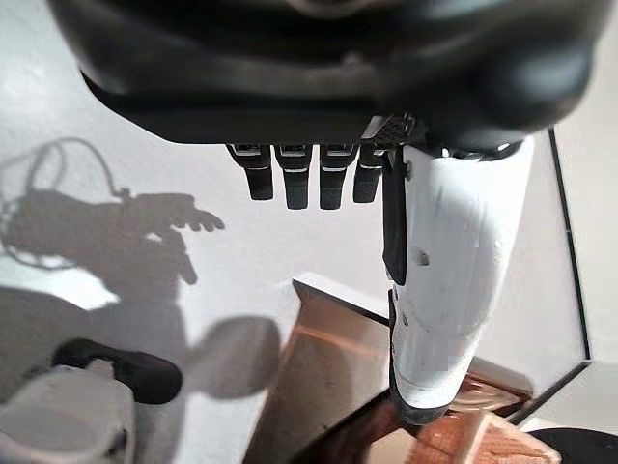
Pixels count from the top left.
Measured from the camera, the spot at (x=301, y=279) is 70 cm away.
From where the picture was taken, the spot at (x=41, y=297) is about 44 cm away.
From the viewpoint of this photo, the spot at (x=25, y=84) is 46 cm away.
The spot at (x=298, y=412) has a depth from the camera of 66 cm.
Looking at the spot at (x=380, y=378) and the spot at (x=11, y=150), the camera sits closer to the spot at (x=11, y=150).
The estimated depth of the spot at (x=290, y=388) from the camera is 65 cm.
